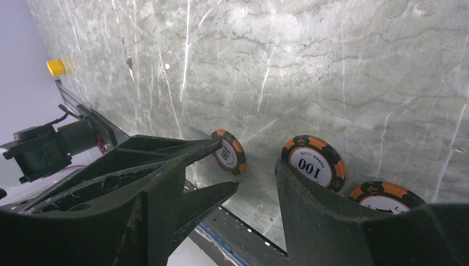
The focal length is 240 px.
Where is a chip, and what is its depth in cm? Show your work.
Location: (309, 154)
Edges: (290, 139), (344, 180)
Apparent span = sqrt((344 - 290)**2 + (180 - 139)**2) = 68 px
Actual span ~ 3.7 cm
Distance = focal length * actual span / apparent span = 240 * 3.7 / 68 = 13.1 cm
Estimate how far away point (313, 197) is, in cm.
8.4
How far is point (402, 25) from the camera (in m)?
0.086
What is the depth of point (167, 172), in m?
0.115
